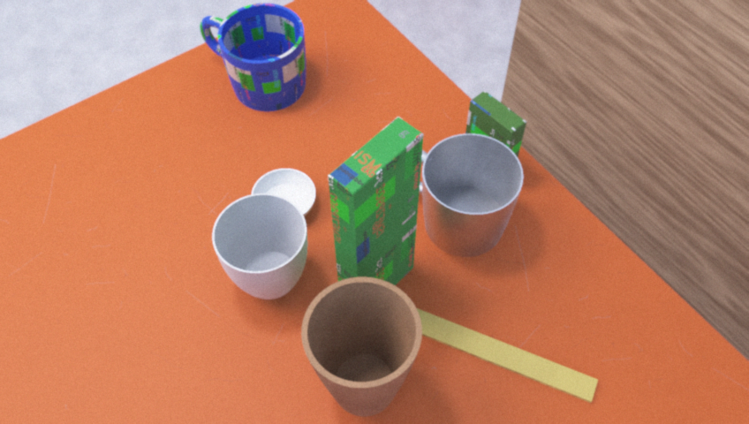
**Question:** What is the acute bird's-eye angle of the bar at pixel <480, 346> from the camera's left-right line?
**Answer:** 24°

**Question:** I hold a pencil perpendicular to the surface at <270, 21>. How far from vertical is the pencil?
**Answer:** 88°

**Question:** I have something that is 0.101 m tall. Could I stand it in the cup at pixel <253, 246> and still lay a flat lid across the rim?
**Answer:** No

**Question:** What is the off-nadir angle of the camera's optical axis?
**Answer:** 34°

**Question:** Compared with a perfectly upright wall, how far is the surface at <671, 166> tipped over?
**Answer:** 0°

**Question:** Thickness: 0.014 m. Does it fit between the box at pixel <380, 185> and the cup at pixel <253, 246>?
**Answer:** Yes

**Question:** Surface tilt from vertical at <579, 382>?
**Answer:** 90°

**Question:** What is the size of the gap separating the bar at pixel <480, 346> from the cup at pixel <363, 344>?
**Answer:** 0.030 m

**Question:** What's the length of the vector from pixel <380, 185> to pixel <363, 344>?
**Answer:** 0.142 m

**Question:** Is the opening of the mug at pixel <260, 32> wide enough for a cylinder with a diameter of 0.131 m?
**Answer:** No

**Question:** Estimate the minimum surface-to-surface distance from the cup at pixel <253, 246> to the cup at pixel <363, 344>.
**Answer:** 0.050 m

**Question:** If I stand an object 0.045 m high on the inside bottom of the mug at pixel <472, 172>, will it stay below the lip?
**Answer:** Yes

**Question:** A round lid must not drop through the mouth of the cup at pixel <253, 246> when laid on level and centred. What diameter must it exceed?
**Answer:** 0.066 m

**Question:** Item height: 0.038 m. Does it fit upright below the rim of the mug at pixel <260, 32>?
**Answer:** Yes

